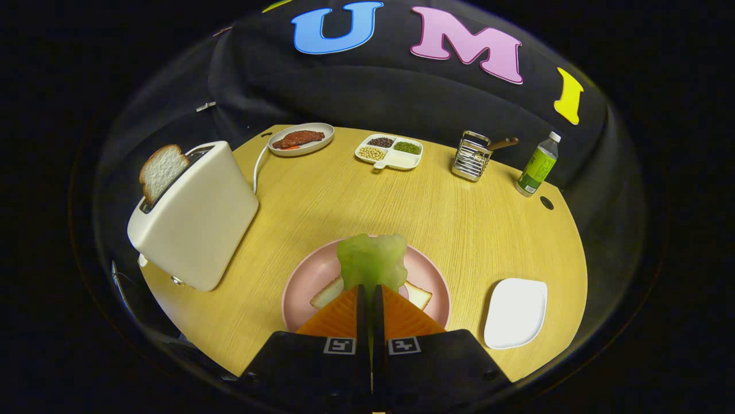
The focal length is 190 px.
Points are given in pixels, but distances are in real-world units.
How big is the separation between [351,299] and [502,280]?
0.772 feet

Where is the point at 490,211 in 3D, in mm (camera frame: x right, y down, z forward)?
(240, -8, 330)

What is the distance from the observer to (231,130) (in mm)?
639

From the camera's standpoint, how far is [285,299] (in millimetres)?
171

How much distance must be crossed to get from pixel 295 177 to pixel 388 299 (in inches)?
13.71

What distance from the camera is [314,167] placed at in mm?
404

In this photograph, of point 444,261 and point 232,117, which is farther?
point 232,117

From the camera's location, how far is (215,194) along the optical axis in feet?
0.593

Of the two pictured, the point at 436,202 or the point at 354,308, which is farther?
the point at 436,202

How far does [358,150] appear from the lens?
43.8 centimetres

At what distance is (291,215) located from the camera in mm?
297

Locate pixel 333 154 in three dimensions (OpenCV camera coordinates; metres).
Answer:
(-0.097, -0.172, 0.446)

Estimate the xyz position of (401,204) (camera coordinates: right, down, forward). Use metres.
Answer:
(0.051, -0.020, 0.327)

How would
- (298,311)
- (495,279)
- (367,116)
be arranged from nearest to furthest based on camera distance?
1. (298,311)
2. (495,279)
3. (367,116)

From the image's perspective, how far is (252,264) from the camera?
0.226 metres

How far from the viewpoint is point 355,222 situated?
0.967ft

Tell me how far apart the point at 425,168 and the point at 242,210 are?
392 millimetres

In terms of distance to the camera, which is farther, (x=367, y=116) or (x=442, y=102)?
(x=367, y=116)

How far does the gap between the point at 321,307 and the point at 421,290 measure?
11.7cm

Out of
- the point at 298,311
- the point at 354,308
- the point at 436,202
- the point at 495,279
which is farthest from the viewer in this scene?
the point at 436,202

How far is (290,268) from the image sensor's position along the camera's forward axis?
22.9cm

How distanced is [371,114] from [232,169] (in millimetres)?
490

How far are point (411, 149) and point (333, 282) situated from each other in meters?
0.399
